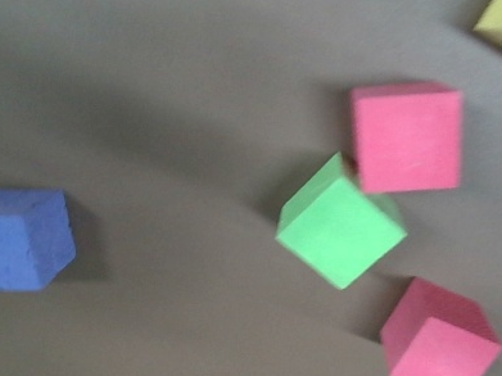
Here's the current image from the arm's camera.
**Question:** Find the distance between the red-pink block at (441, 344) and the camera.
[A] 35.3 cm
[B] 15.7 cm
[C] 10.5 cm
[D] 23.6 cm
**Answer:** A

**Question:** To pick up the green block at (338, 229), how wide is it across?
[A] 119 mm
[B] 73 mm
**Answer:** B

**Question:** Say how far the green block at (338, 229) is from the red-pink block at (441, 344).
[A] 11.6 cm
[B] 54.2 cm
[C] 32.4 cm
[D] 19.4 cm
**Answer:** A

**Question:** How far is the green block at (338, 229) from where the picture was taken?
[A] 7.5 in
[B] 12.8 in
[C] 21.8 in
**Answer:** B

